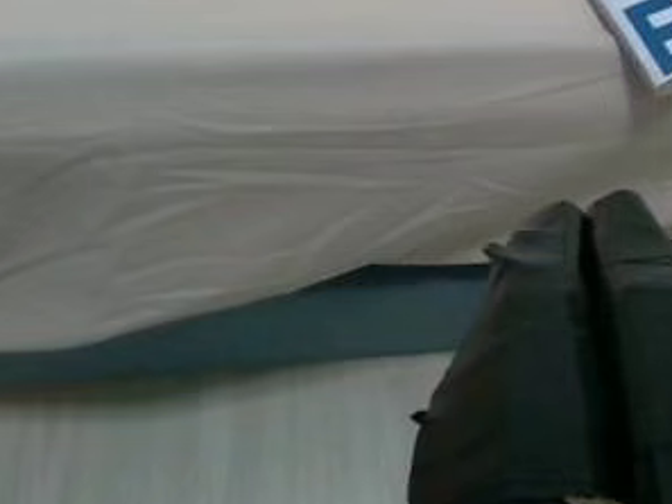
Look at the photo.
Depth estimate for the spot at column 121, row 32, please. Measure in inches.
Looks like 18.7 inches.

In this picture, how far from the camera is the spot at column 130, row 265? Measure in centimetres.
The depth is 58.2 centimetres.

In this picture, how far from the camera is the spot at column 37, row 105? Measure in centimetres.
Estimated at 47.9 centimetres.

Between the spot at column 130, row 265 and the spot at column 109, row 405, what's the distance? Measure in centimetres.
approx 29.4 centimetres

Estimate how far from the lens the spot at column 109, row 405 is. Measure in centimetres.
Approximately 84.2 centimetres.

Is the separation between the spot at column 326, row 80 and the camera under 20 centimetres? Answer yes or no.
No.

